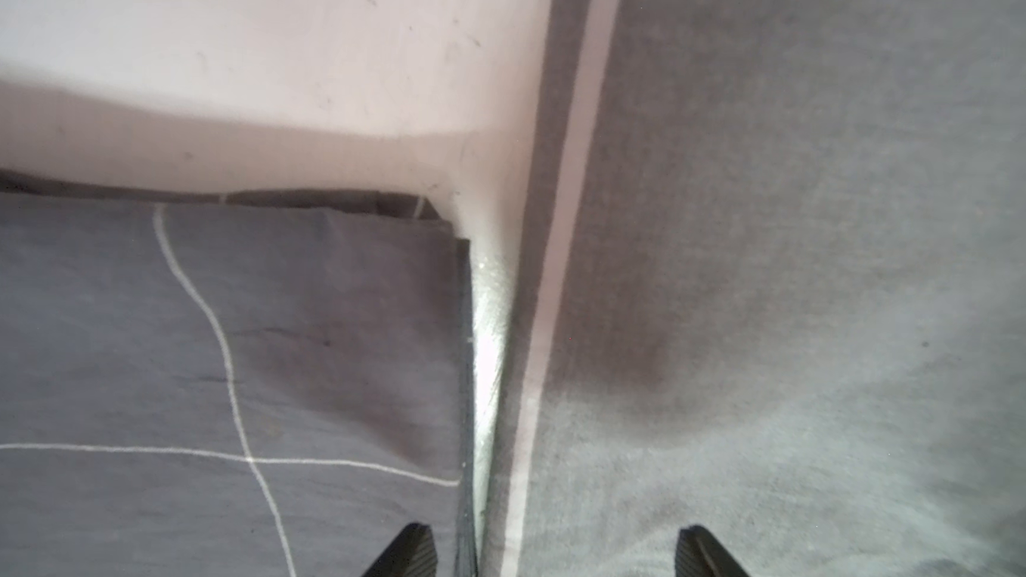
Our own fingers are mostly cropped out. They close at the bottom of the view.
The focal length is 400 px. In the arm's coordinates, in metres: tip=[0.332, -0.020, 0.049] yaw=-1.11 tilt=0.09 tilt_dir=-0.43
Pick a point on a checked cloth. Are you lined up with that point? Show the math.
Checked cloth: pixel (166, 374)
Going straight down, the gripper lands at: (546, 481)
Error right in the image ≈ -0.090 m
Error up in the image ≈ 0.036 m
Image right, in the arm's axes = (cos(yaw), sin(yaw)) = (cos(-1.11), sin(-1.11)) = (0.445, -0.896)
Image up, in the arm's axes = (-sin(yaw), cos(yaw)) = (0.896, 0.445)
Move = error right * image right + error up * image up = -0.090 * (0.445, -0.896) + 0.036 * (0.896, 0.445) = (-0.008, 0.097) m
Target = tip + move = (0.332, -0.020) + (-0.008, 0.097) = (0.324, 0.077) m
Distance to move = sqrt((-0.008)^2 + 0.097^2) = 0.097 m
Lined up (within 0.02 m)? 0.097 >= 0.02, so no
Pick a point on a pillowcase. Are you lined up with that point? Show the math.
Pillowcase: pixel (848, 281)
Going straight down, the gripper lands at: (546, 481)
Error right in the image ≈ 0.065 m
Error up in the image ≈ 0.057 m
Image right, in the arm's axes = (cos(yaw), sin(yaw)) = (cos(-1.11), sin(-1.11)) = (0.445, -0.896)
Image up, in the arm's axes = (-sin(yaw), cos(yaw)) = (0.896, 0.445)
Move = error right * image right + error up * image up = 0.065 * (0.445, -0.896) + 0.057 * (0.896, 0.445) = (0.080, -0.033) m
Target = tip + move = (0.332, -0.020) + (0.080, -0.033) = (0.412, -0.053) m
Distance to move = sqrt(0.080^2 + (-0.033)^2) = 0.087 m
Lined up (within 0.02 m)? 0.087 >= 0.02, so no
